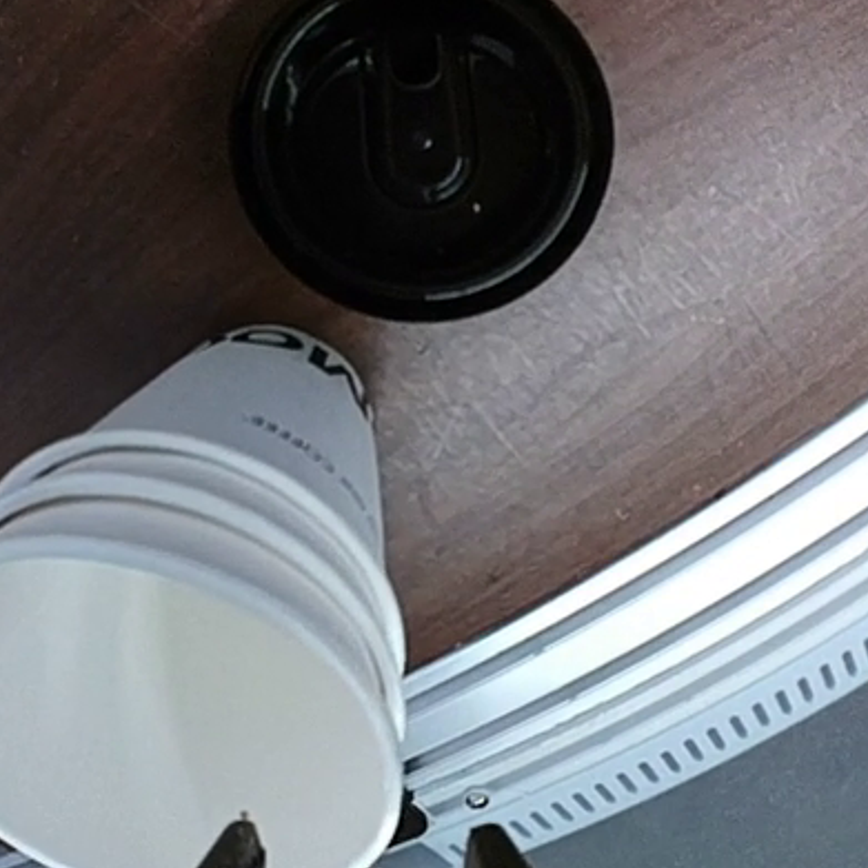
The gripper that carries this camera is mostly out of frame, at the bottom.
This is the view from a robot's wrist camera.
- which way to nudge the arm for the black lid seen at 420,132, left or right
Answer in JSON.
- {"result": "right"}
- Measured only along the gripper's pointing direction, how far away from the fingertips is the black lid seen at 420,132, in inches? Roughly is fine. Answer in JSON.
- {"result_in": 5}
